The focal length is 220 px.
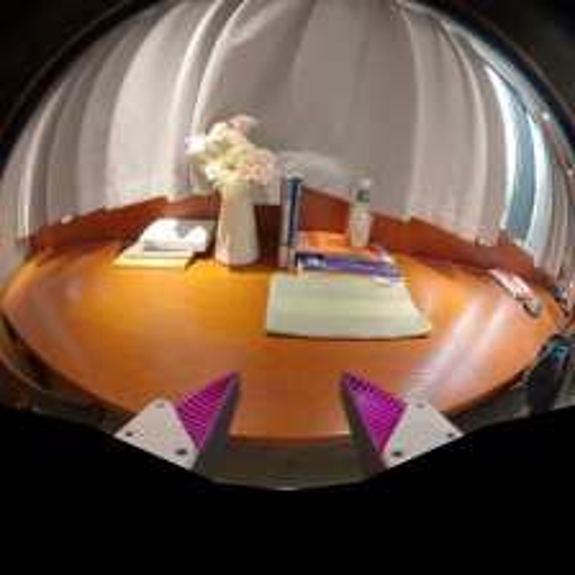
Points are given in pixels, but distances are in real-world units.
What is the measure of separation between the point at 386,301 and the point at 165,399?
49.2 cm

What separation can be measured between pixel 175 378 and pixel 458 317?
0.659 meters

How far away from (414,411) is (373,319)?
38.0cm

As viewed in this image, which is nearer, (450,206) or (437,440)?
(437,440)

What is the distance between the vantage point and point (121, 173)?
1.529ft

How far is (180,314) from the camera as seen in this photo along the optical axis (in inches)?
16.52

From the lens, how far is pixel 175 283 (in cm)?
50.8

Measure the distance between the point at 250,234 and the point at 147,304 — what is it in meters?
0.317

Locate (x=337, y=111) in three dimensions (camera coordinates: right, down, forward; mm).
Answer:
(151, -533, 513)

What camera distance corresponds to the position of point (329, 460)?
2.424 ft

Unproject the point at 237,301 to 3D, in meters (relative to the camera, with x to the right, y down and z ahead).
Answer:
(-0.108, 0.031, 0.472)

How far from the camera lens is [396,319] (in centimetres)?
44.6

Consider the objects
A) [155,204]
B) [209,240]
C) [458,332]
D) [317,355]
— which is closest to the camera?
[317,355]

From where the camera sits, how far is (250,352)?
36.0 centimetres

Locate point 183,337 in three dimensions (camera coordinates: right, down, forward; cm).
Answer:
(-18.9, 9.2, 36.9)

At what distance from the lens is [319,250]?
60.1 cm

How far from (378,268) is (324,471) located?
85.0 centimetres

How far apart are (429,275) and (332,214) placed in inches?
15.52

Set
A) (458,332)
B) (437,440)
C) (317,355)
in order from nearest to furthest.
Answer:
(437,440), (317,355), (458,332)

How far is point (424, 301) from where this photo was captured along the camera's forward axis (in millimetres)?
522

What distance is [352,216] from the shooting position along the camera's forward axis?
569 millimetres

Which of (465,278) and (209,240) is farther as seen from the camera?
(465,278)

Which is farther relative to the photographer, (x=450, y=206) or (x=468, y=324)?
(x=450, y=206)
